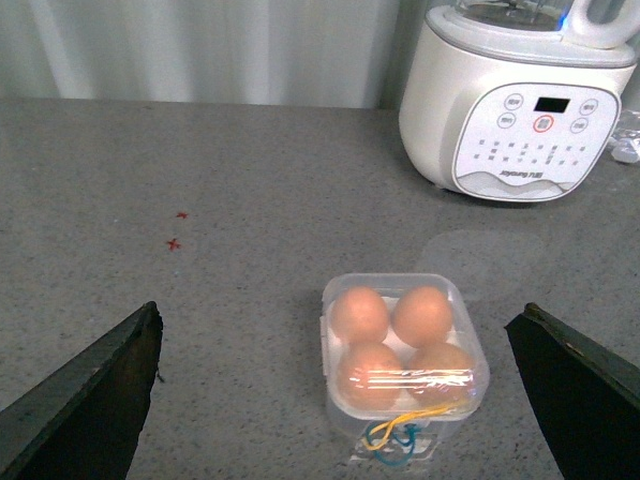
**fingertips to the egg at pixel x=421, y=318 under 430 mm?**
Yes

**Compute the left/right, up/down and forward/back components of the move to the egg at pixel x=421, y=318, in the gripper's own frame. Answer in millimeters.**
79 mm right, 133 mm down, 149 mm forward

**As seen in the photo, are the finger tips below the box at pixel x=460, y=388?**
No

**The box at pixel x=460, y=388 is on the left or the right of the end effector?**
Right

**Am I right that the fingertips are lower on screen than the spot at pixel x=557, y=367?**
No

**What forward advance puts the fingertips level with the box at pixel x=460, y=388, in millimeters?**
94 mm

